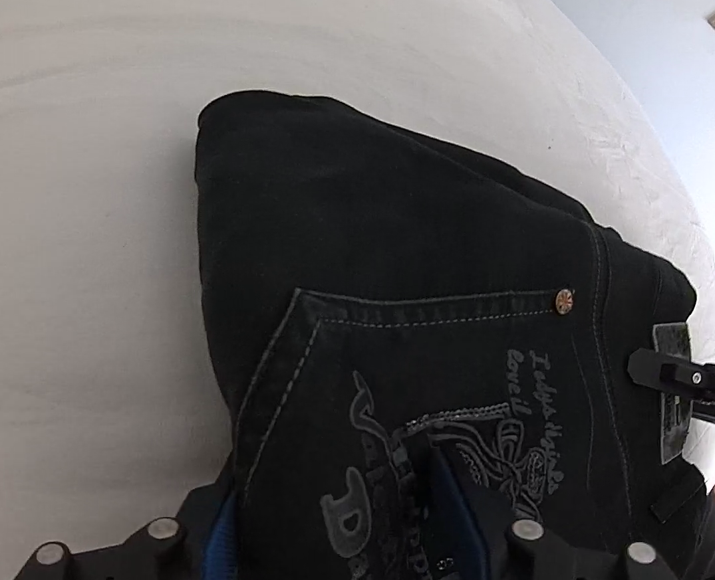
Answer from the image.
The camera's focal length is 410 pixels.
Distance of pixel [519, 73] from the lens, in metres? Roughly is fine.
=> About 0.29m from the camera.
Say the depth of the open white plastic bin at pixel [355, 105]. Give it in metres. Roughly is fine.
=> I can't tell, because I don't see any open white plastic bin.
